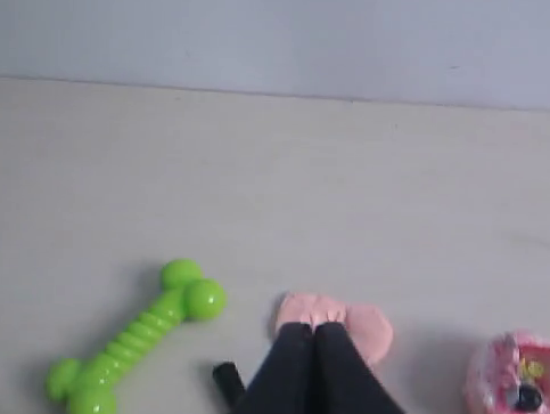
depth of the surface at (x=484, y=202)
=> about 438mm
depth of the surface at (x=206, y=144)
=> about 534mm
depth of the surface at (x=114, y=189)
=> about 521mm
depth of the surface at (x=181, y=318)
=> about 414mm
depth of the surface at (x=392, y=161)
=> about 480mm
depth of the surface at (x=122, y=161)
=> about 541mm
